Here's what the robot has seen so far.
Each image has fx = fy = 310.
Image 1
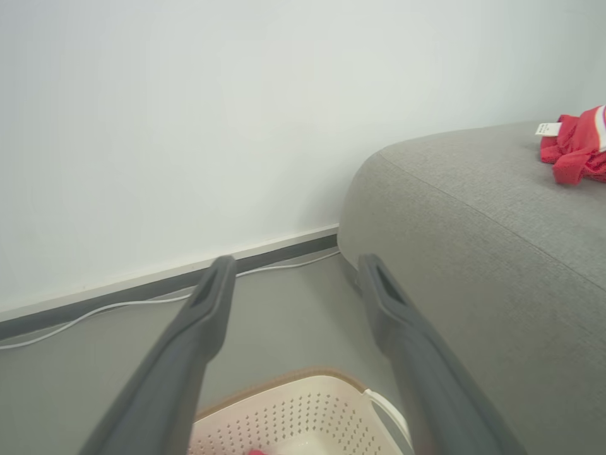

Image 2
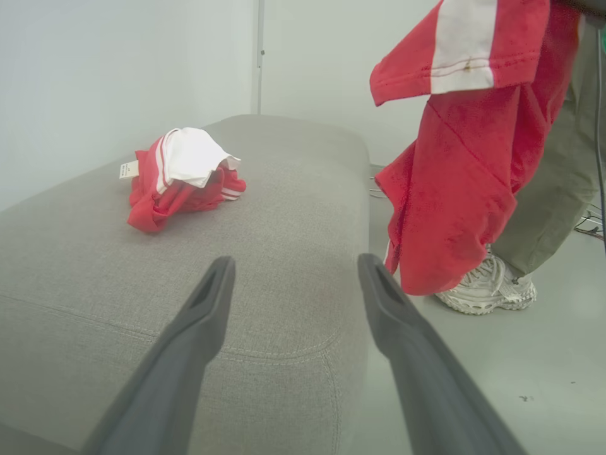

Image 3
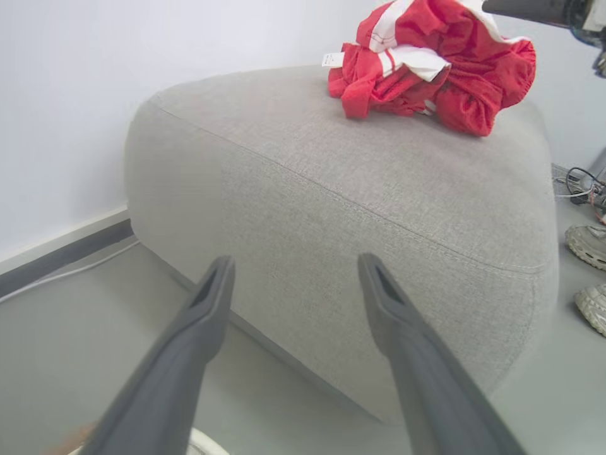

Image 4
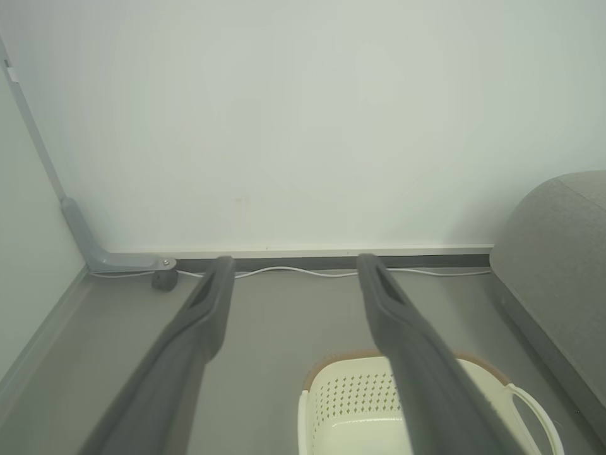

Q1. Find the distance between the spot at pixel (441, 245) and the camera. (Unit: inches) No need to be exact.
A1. That's 32 in.

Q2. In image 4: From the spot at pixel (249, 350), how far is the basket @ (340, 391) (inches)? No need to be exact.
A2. I'd say 9 in.

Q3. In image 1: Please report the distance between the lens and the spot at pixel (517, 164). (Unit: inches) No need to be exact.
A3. Around 18 in.

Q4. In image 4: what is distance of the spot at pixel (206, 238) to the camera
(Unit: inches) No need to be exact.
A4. Estimated at 29 in.

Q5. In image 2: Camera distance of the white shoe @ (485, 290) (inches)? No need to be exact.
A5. Its depth is about 29 in.

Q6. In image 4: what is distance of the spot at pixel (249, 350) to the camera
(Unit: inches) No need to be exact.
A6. 24 in.

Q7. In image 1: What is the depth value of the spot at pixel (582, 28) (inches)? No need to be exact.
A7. Depth: 30 in.

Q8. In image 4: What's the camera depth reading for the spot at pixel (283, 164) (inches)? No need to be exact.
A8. Looks like 25 in.

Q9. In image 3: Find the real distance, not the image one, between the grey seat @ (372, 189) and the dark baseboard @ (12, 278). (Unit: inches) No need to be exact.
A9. I get 23 in.

